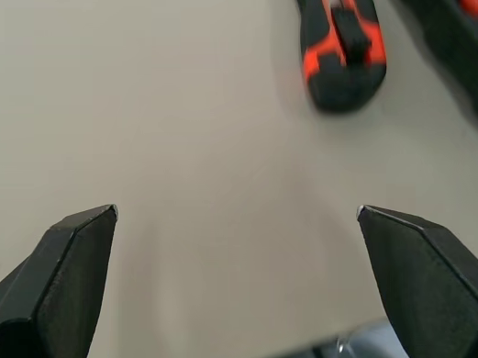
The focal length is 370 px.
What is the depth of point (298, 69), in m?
0.182
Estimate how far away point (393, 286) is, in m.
0.085
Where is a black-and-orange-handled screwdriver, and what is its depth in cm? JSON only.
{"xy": [341, 41], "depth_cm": 16.9}
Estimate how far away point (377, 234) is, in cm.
9.5
